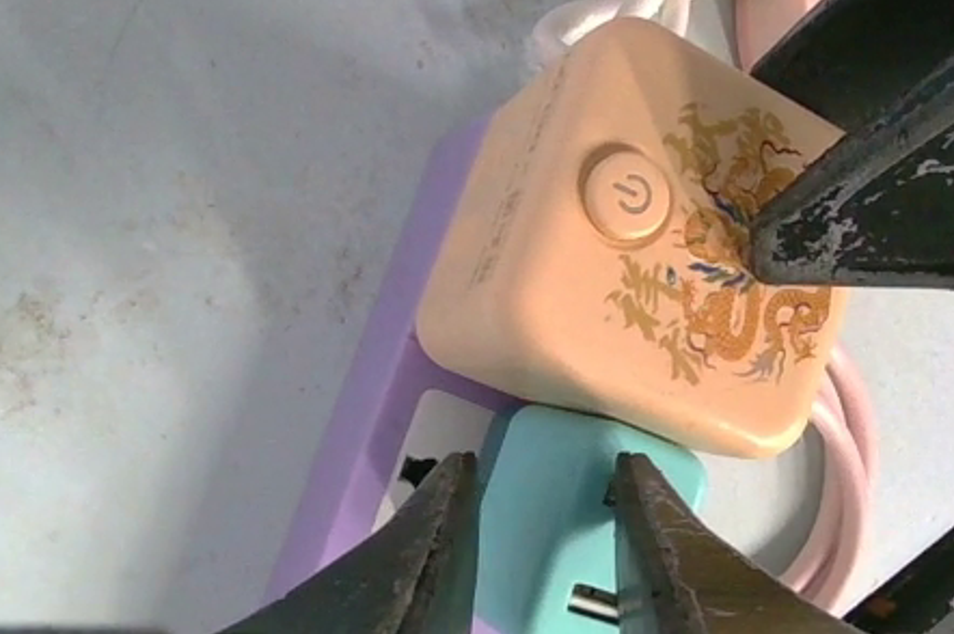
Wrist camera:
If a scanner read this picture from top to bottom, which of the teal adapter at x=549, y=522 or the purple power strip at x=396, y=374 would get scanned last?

The teal adapter.

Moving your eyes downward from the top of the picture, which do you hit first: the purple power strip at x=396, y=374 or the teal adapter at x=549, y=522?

The purple power strip.

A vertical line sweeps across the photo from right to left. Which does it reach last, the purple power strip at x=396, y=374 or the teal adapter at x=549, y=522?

The purple power strip.

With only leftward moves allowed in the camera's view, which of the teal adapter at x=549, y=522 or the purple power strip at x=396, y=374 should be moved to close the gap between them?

The teal adapter.

